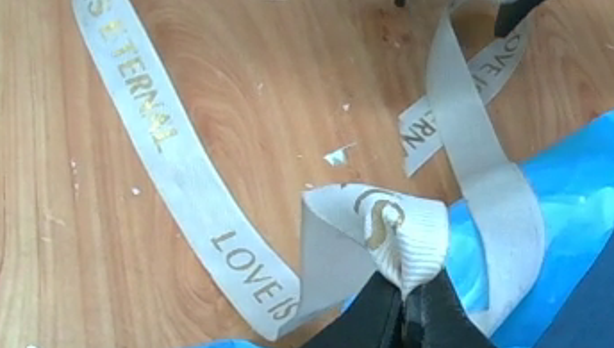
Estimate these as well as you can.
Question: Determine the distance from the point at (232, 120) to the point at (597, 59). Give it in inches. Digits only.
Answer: 8.4

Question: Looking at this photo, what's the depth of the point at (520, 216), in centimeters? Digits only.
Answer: 25.3

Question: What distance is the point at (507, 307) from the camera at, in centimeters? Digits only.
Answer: 23.8

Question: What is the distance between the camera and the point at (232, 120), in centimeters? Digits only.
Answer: 34.7

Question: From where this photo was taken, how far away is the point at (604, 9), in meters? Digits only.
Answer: 0.441

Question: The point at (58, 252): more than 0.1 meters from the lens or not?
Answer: Yes.

